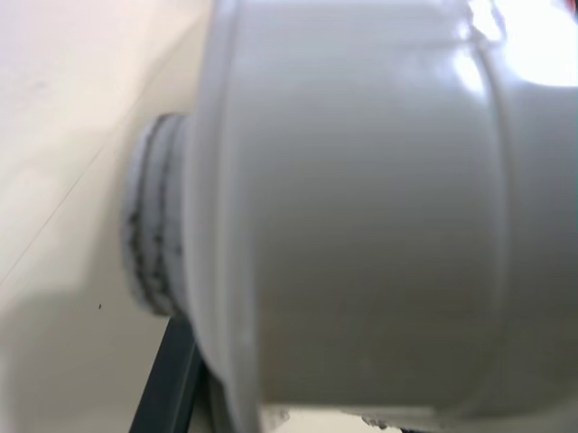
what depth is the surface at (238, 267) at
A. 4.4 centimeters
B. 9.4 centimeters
B.

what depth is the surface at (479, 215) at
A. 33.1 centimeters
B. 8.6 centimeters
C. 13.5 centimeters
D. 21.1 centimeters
B.

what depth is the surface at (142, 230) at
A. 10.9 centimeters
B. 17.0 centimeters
A.

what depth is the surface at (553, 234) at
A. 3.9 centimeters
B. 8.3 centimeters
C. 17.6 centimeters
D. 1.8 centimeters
B.

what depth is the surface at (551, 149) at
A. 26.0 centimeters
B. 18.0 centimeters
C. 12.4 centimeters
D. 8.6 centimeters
D.

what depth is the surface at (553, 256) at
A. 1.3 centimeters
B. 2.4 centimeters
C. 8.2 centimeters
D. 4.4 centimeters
C.

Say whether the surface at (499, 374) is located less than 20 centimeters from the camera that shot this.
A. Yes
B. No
A.

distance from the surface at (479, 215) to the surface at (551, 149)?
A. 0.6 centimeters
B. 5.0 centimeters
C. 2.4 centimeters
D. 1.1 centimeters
C.

